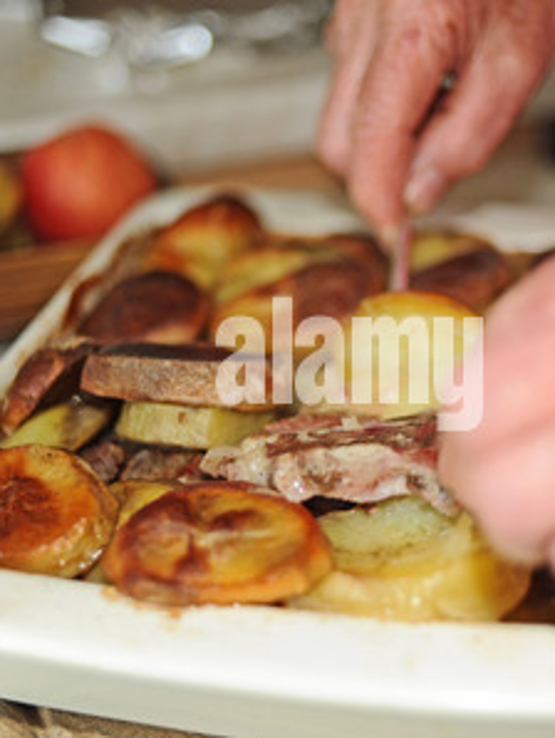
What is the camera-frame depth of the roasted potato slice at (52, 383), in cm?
50.4
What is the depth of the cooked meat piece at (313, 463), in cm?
44.9
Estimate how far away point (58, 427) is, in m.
0.501
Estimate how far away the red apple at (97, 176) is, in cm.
69.8
